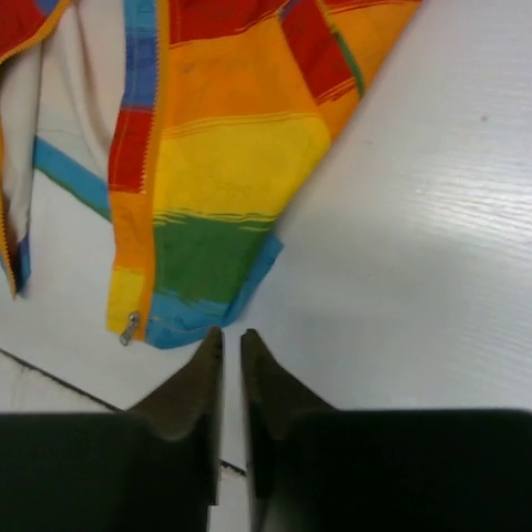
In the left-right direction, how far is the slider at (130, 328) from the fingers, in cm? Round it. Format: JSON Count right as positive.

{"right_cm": -7}

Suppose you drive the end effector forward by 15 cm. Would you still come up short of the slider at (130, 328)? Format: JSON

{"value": false}

